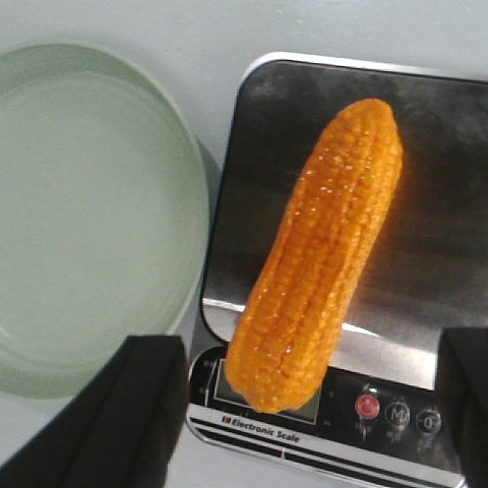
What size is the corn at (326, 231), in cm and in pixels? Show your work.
Physical span ≈ 13.8 cm
Endpoints: (257, 410), (379, 99)
Span in the image = √((379 − 257)² + (410 − 99)²) = 334 px
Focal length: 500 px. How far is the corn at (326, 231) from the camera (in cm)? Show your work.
Distance from the camera = focal length × physical span / span in the image = 500 × 13.8 / 334 = 20.7 cm
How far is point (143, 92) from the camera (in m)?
0.28
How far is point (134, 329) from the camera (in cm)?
28.5
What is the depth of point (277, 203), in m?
0.24
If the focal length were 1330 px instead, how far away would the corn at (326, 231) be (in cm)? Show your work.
Distance from the camera = focal length × physical span / span in the image = 1330 × 13.8 / 334 = 55.0 cm
